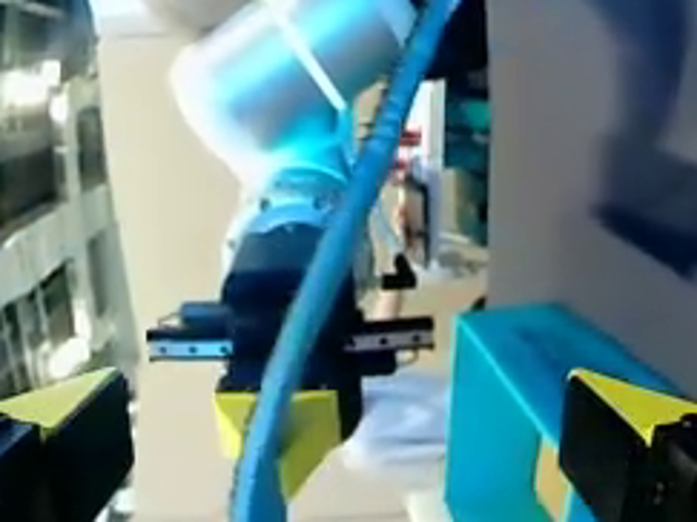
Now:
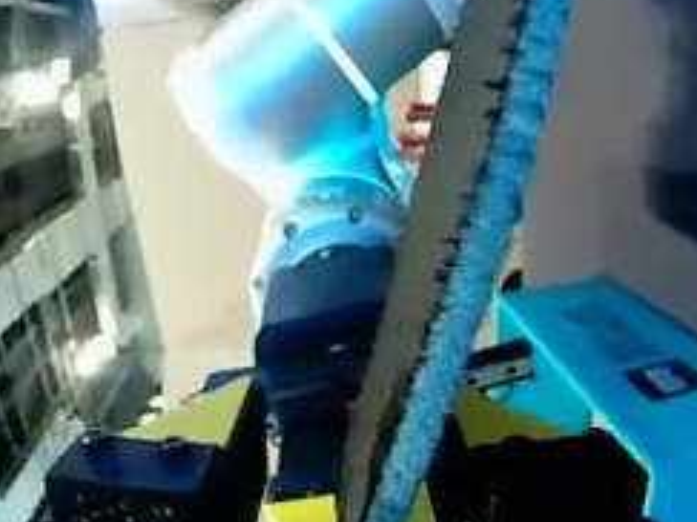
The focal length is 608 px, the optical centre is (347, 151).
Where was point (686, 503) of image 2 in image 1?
hidden
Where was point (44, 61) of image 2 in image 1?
[35, 62]
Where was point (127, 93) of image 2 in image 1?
[115, 102]
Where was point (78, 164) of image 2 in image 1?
[62, 167]
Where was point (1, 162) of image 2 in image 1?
out of view
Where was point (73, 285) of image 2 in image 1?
[50, 286]
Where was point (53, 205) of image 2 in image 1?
[35, 205]
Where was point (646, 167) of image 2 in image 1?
[592, 179]
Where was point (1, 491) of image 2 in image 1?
out of view
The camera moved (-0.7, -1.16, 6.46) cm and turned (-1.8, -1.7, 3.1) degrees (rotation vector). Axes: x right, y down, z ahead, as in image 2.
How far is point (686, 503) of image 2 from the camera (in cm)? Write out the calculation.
In image 1: hidden, so can't triangulate
Depth ≈ 30.2 cm
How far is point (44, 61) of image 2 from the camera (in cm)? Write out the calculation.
In image 1: (35, 62)
Lens distortion: too large to triangulate
Depth ≈ 555.1 cm
